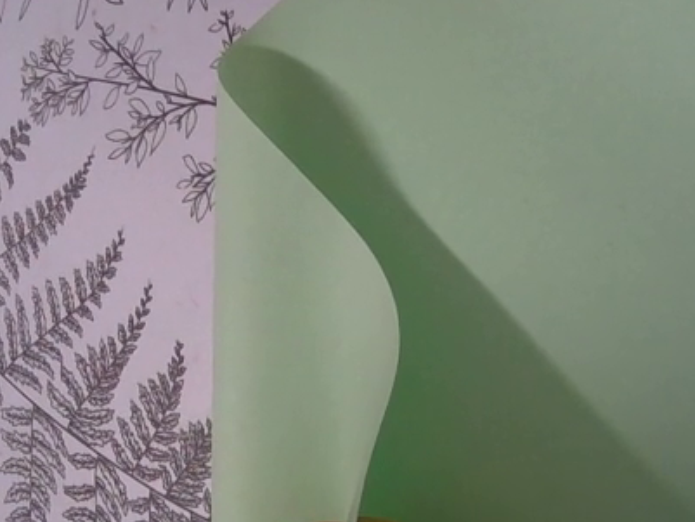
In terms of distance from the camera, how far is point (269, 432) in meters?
0.104

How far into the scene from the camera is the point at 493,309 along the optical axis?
87 mm

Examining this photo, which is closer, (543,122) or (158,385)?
(543,122)

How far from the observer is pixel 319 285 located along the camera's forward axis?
0.100 meters

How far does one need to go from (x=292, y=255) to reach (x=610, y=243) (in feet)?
0.148

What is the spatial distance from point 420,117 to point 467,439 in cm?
4.4

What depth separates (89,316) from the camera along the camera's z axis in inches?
5.19

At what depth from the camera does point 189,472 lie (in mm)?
116

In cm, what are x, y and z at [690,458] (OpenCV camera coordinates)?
(3.9, 2.2, 7.5)

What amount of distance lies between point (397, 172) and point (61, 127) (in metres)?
0.080

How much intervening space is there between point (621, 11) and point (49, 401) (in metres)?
0.122

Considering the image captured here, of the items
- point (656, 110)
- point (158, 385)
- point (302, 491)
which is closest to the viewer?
point (656, 110)

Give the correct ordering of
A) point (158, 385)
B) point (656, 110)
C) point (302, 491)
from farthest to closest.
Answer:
point (158, 385)
point (302, 491)
point (656, 110)

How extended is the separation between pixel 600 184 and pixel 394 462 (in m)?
0.045

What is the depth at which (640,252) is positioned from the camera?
0.259 ft

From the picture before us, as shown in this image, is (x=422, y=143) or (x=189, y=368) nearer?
(x=422, y=143)

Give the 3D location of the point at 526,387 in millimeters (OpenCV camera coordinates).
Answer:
(22, 16, 84)

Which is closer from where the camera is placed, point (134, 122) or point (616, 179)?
point (616, 179)

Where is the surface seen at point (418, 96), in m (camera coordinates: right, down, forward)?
(0.010, -0.022, 0.095)

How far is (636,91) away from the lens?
81 mm

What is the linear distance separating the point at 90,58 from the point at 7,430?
0.261 feet

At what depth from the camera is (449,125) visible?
92 millimetres

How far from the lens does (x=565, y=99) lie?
0.279 feet
